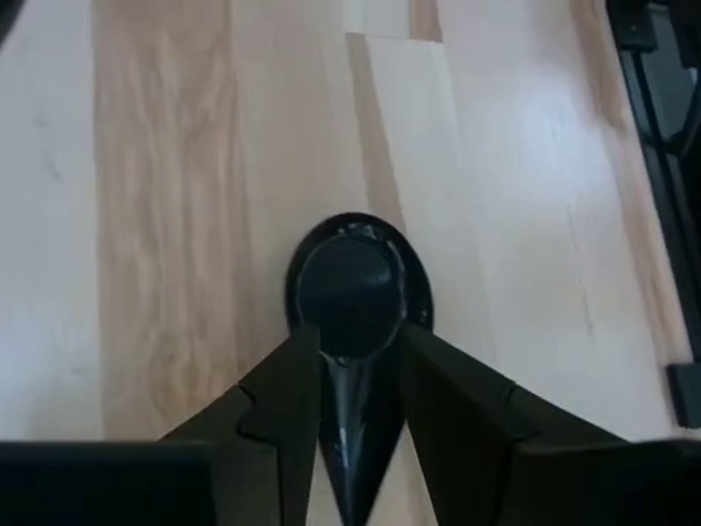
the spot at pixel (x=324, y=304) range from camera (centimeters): 14.2
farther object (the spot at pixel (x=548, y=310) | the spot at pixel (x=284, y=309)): spot at pixel (x=548, y=310)
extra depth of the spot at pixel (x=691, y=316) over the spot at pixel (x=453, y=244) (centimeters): 3.4
